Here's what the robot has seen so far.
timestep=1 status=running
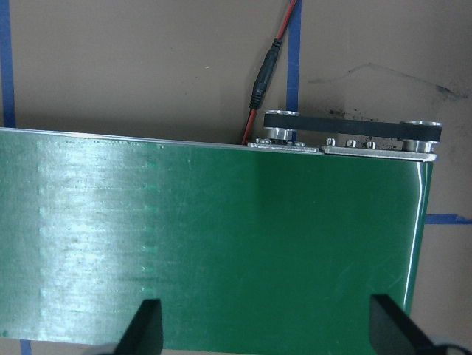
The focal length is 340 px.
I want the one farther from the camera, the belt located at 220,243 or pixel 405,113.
Pixel 405,113 is farther.

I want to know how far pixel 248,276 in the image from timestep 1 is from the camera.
Close to 244 millimeters.

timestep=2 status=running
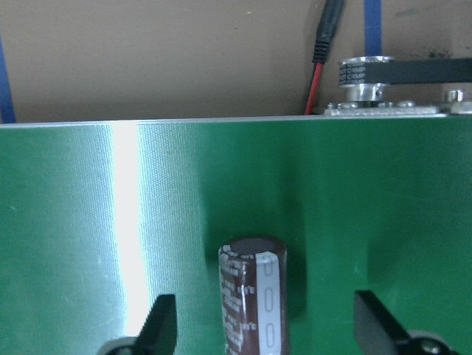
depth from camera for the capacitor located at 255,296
The depth is 149 millimeters.

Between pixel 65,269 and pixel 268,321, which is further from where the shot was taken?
Pixel 65,269.

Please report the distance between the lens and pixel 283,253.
Approximately 153 millimeters.

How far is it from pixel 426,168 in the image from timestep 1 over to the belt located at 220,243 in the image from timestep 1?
Estimated: 152 millimeters.

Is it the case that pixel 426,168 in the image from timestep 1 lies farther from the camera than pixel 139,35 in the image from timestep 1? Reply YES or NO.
NO

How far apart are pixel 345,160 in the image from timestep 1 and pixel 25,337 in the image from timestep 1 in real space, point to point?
Looks like 261 millimeters.

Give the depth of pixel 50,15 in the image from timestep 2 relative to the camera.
217 millimeters.

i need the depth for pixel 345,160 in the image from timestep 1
It's about 233 millimeters away.

